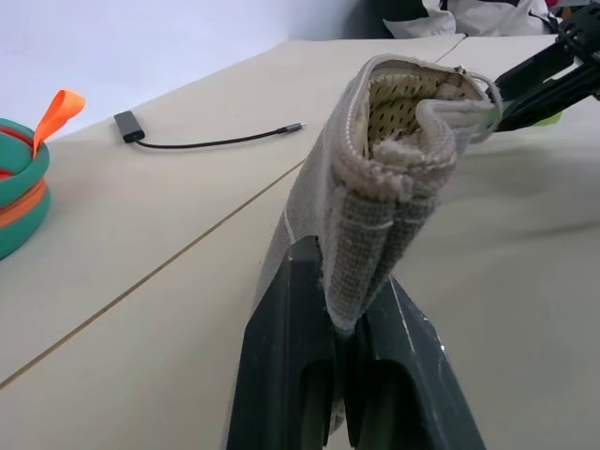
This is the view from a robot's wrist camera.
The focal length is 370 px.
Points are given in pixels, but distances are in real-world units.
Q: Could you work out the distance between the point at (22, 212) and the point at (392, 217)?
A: 32.0 centimeters
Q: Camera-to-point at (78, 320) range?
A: 22.9 centimeters
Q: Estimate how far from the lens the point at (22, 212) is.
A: 28.0 centimeters
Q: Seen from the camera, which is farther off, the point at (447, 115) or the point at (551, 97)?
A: The point at (551, 97)
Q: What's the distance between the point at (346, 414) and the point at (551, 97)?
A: 26.8 centimeters
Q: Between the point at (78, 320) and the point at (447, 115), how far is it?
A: 24.2 centimeters
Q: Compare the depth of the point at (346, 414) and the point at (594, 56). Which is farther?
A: The point at (594, 56)
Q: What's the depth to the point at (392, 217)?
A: 5.4 centimeters
